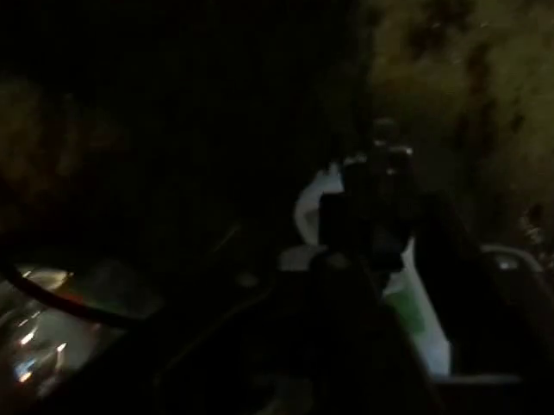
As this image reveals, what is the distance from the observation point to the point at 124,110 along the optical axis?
0.297 meters

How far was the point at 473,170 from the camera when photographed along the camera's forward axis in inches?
10.75

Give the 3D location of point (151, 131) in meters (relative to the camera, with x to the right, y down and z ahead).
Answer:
(-0.060, -0.037, 0.299)

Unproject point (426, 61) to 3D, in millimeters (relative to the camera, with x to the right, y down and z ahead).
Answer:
(61, -60, 256)

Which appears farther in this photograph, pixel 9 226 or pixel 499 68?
pixel 9 226

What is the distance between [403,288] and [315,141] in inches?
2.93

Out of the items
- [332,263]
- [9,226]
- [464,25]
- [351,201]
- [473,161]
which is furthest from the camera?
[9,226]

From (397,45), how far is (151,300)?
17.7cm

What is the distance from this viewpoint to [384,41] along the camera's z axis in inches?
10.07

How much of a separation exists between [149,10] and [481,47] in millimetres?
140

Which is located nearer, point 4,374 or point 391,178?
point 391,178

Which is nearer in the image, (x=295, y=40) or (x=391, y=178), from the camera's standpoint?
(x=391, y=178)

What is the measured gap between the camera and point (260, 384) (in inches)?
4.86

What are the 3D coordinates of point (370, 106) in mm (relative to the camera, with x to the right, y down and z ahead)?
(40, -44, 270)

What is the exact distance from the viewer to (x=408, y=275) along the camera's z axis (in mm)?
274

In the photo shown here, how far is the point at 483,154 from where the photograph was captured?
0.882 ft

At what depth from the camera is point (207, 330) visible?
4.17 inches

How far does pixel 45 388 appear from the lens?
12.35 inches

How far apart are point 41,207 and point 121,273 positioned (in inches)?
2.23

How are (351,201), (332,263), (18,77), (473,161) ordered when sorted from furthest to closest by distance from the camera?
1. (18,77)
2. (473,161)
3. (351,201)
4. (332,263)

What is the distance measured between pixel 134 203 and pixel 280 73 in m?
0.105

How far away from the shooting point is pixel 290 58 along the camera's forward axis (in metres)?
0.268

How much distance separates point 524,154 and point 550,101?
2.5cm
